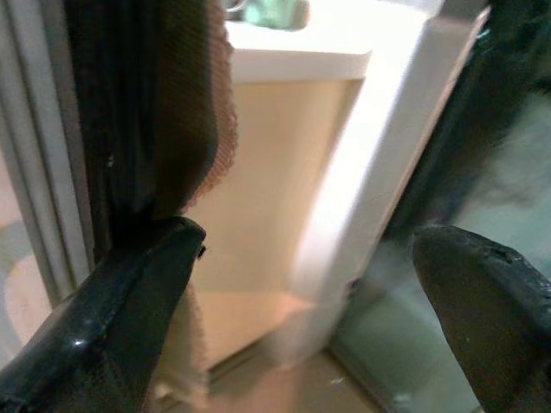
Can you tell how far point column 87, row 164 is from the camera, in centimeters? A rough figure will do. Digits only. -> 7
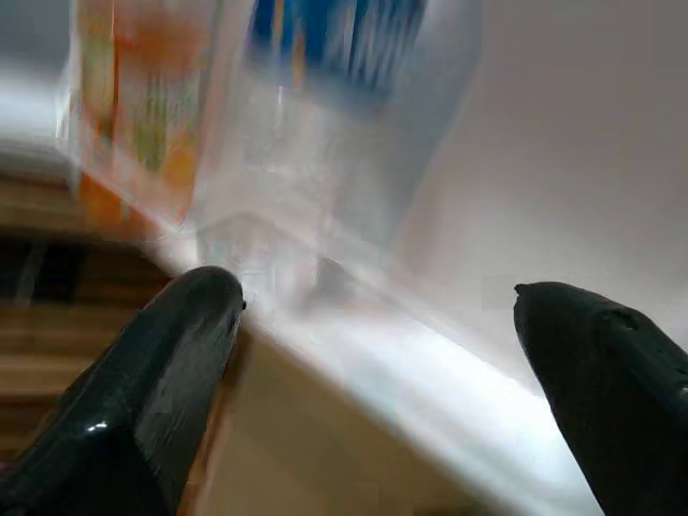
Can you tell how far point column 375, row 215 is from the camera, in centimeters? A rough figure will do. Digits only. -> 22
